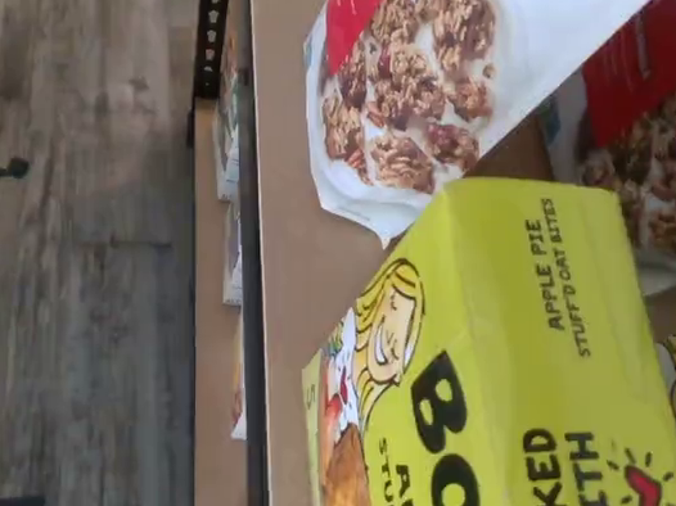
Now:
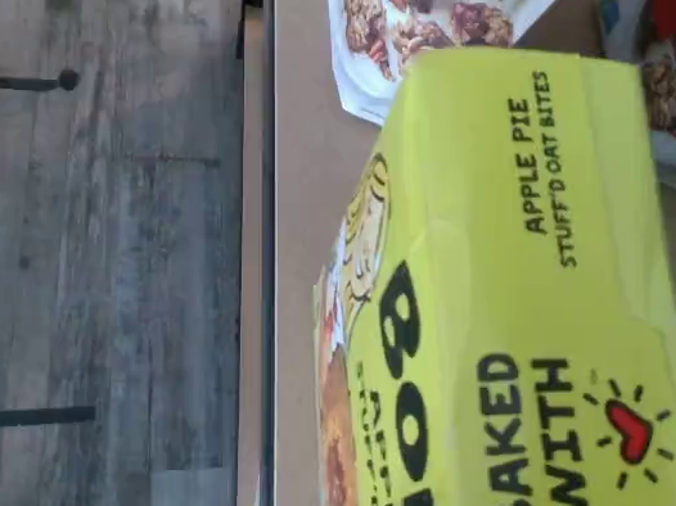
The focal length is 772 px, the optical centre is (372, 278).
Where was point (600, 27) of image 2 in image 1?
[544, 136]
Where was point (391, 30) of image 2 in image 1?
[369, 142]
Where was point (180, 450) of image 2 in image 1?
out of view
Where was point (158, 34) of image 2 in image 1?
[108, 123]
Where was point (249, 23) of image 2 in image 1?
[200, 114]
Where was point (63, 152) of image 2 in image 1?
[12, 239]
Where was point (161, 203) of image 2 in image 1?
[112, 287]
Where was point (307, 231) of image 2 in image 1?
[294, 321]
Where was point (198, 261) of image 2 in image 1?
[150, 344]
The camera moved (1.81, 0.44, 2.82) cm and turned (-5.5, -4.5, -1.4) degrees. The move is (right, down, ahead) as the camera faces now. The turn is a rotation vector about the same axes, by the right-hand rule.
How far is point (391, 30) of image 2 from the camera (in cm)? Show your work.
Same point in image 1: (369, 142)
Lens distortion: small
Corrected for the turn = (369, 142) rotated by (5.5, 4.5, 1.4) degrees = (435, 64)
Shift in x = 435 - 391 = 44 px
Pixels from centre = 435 - 372 = 63 px
Depth = (focal length · move right - pixels from centre · move ahead) / shift = (772 · 1.81 - 63 · 2.82) / 44 = (1397.32 - 177.66) / 44 = 1219.66 / 44 = 27.7 cm
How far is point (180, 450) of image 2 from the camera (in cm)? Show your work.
Same point in image 1: out of view, so can't triangulate
Depth by eye ≈ 95.4 cm
